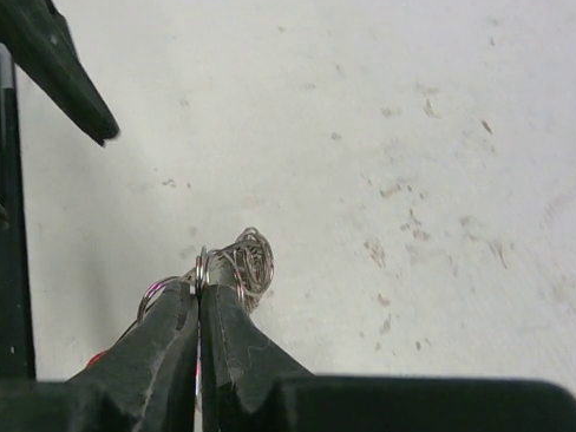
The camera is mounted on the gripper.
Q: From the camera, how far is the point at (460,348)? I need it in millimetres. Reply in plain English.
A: Seen from the camera, the point at (460,348) lies at a depth of 308 mm.
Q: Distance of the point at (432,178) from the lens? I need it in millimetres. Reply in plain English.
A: The scene depth at the point at (432,178) is 377 mm.
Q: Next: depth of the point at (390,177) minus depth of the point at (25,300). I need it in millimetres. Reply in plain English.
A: Seen from the camera, the point at (390,177) lies further off than the point at (25,300) by about 61 mm.
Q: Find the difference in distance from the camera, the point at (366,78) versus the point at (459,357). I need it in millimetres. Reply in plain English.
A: The camera's distance to the point at (366,78) is greater than its distance to the point at (459,357) by 130 mm.
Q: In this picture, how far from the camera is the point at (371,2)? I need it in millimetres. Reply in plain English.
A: The distance from the camera to the point at (371,2) is 492 mm.
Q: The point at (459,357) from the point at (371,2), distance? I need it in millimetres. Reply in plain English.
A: The point at (459,357) and the point at (371,2) are 334 mm apart.
